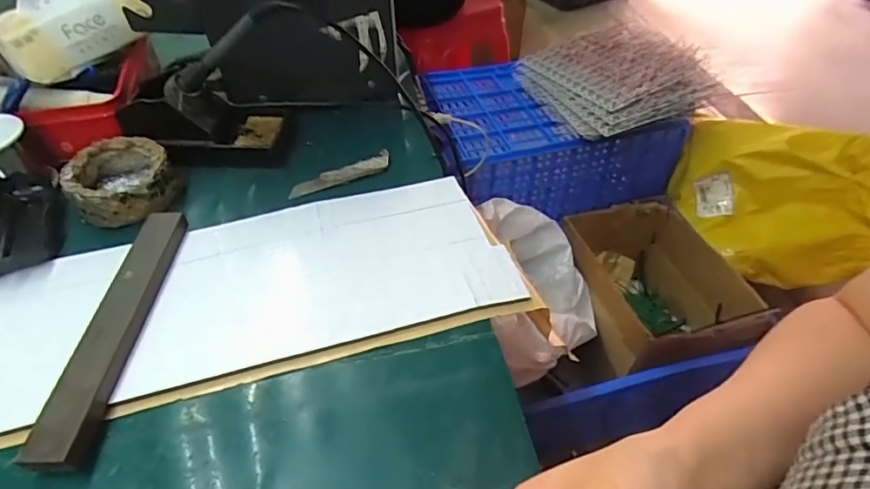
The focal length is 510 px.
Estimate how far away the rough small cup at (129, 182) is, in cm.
45.8
